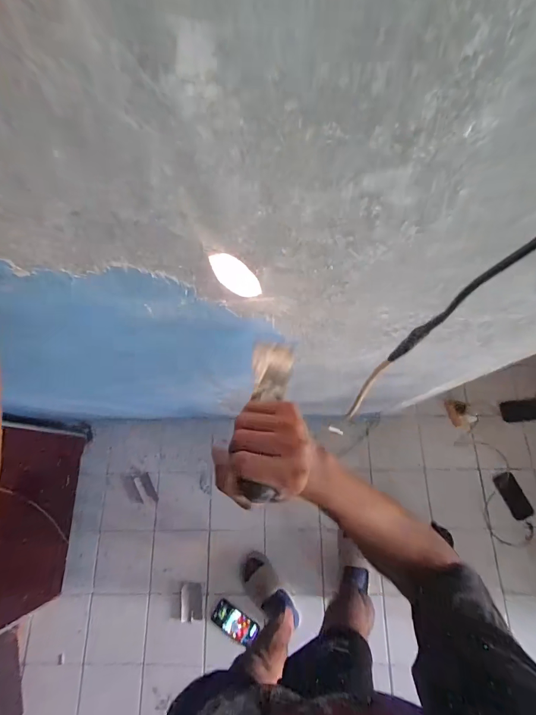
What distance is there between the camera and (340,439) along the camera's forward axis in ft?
4.731

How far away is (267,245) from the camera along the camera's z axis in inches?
10.62

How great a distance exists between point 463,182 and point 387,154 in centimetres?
5.7

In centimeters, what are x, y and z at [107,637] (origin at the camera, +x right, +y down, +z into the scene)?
(-58.3, 101.4, 128.8)

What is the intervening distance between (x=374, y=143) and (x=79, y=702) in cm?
184.4

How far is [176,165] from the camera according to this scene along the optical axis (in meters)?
0.197

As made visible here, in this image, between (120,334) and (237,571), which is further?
(237,571)

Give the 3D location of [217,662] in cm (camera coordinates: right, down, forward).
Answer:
(-17.8, 106.5, 124.2)

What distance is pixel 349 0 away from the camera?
4.95 inches

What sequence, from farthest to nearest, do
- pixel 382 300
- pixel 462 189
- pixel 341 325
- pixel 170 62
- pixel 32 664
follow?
1. pixel 32 664
2. pixel 341 325
3. pixel 382 300
4. pixel 462 189
5. pixel 170 62

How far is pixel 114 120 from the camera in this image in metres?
0.168

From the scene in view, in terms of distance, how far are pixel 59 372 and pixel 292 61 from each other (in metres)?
0.784

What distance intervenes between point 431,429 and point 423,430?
0.030 m

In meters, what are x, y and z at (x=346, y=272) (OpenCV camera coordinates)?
(0.068, -0.074, 0.308)

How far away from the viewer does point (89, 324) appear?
2.333ft

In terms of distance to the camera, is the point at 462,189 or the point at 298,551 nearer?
the point at 462,189

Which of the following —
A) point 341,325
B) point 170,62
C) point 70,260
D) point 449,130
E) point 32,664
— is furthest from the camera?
point 32,664

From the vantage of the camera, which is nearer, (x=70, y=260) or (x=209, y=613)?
(x=70, y=260)

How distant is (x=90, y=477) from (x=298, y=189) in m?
1.511

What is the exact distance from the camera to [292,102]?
160 mm

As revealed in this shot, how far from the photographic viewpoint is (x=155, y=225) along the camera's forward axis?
24.3 cm

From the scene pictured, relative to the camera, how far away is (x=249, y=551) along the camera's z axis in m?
1.356

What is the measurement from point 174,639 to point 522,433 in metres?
1.582
